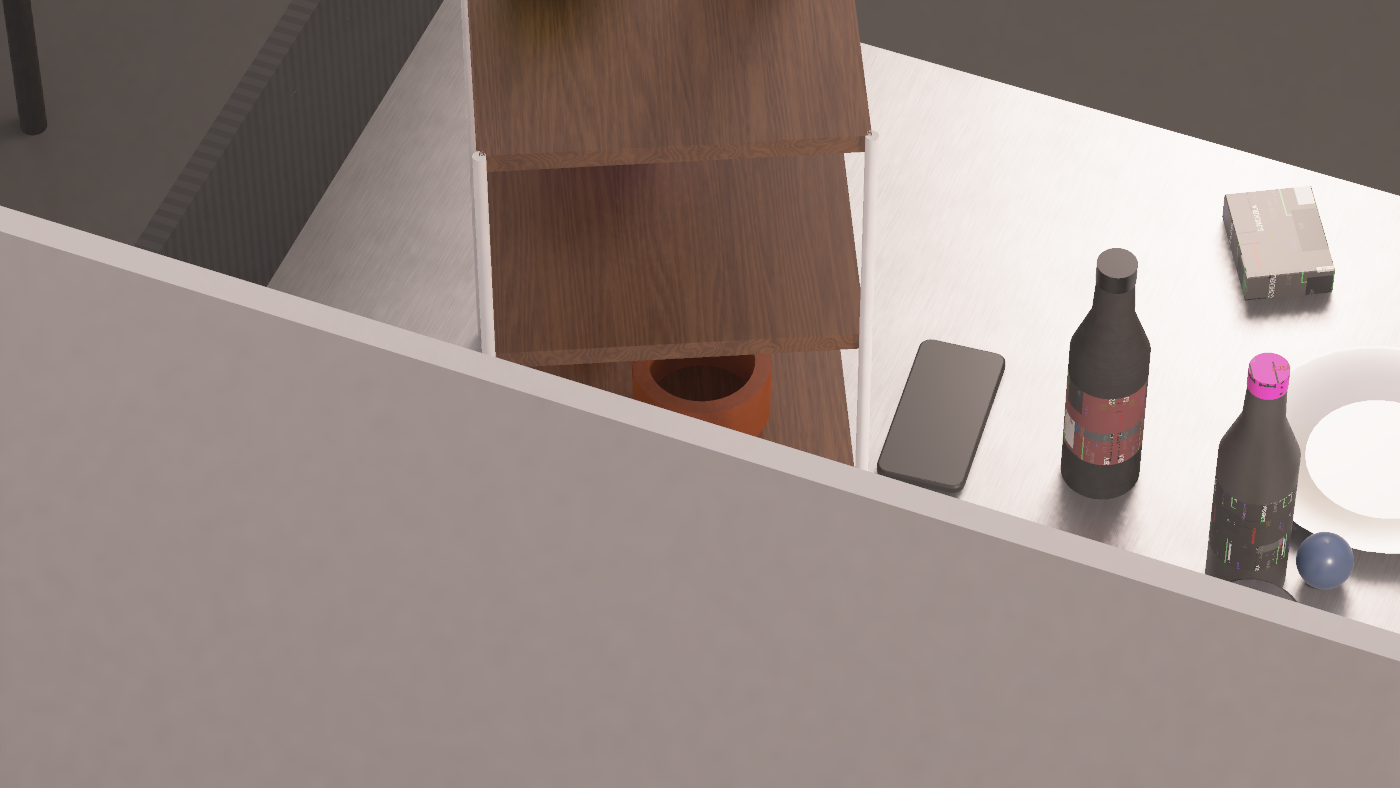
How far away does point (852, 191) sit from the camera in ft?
13.931

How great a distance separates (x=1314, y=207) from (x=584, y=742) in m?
0.907

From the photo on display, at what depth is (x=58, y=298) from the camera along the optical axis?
136.19 inches

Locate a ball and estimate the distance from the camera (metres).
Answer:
[1325,560], 3.948 metres

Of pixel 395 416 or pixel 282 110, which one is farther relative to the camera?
pixel 282 110

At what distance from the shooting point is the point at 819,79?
350.0 centimetres

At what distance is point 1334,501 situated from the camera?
403.0cm

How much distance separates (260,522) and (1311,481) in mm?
898

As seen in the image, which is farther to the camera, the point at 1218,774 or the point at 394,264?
the point at 394,264

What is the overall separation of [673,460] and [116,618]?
0.547m

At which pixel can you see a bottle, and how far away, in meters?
(1256, 481), 3.865 meters

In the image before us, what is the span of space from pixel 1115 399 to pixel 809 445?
276 mm

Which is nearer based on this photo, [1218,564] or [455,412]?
[455,412]

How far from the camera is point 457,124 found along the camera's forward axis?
4295mm

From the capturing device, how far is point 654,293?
3636 mm

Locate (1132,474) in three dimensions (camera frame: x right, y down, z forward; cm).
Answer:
(32.5, 6.1, 403.0)

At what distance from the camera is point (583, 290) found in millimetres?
3638

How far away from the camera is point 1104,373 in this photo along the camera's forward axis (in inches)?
154.77

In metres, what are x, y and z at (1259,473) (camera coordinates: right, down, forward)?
(0.403, 0.057, 3.861)
